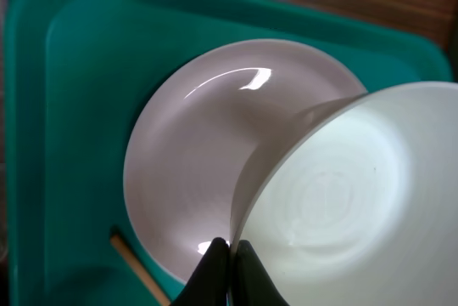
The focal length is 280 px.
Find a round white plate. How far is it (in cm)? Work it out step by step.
Pixel: (184, 161)
Opposite edges: (134, 230), (303, 45)
Span in pixels = sqrt((303 - 134)^2 + (230 - 45)^2) = 251 px
Actual span ≈ 16.3 cm
Depth = focal length * actual span / span in pixels = 280 * 16.3 / 251 = 18.2 cm
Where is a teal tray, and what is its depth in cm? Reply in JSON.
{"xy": [70, 102], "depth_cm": 17.5}
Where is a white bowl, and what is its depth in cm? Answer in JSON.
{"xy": [366, 187], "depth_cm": 13.4}
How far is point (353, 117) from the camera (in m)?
0.119
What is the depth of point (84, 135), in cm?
18.2
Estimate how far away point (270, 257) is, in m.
0.131
